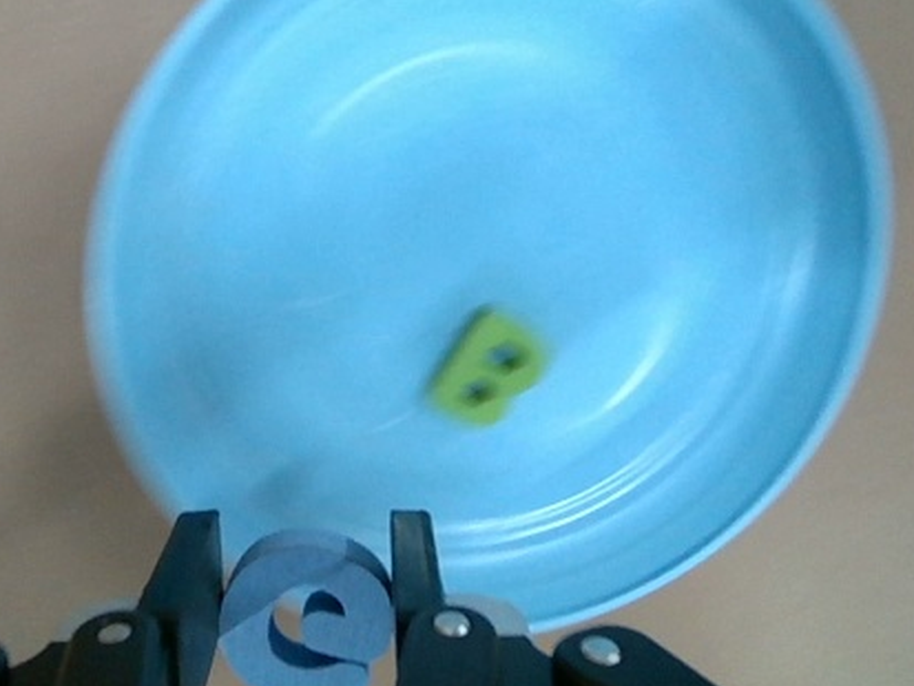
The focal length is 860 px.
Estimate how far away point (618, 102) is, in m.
0.22
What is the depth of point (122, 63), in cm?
20.7
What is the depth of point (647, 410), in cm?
24.4
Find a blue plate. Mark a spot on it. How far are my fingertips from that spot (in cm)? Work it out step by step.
Where the fingertips would meet: at (302, 558), depth ≈ 16.4 cm
Blue plate: at (310, 67), depth ≈ 20.8 cm
Ahead = object depth − fingertip depth = 20.8 − 16.4 = 4.4 cm
Right of the fingertips ≈ -0.1 cm
Down from the fingertips ≈ -10.3 cm
Total distance = √(ahead² + right² + down²) = √(4.4² + (-0.1)² + (-10.3)²) = 11.2 cm
